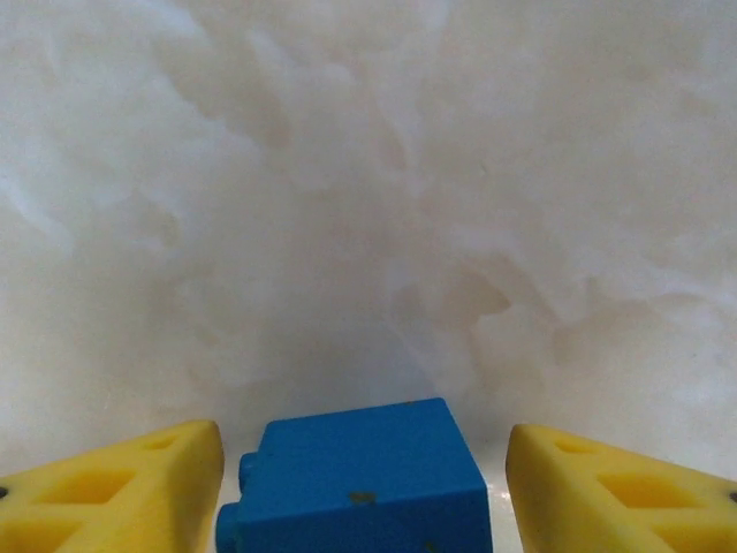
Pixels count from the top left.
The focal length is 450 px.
If you measured from the camera, how much farther would pixel x=732, y=325 be than the loose blue brick at x=358, y=485? around 26 millimetres
Work out whether pixel x=491, y=211 or pixel x=371, y=508 is the more distant one. pixel x=491, y=211
Compute the depth of pixel x=74, y=292 in camera coordinates. around 92 millimetres
Judge whether pixel x=245, y=152 lies more than 130 millimetres away from the camera. nope
What's the camera's distance to pixel x=106, y=333? around 94 millimetres
please estimate depth for pixel x=692, y=167 around 91 millimetres
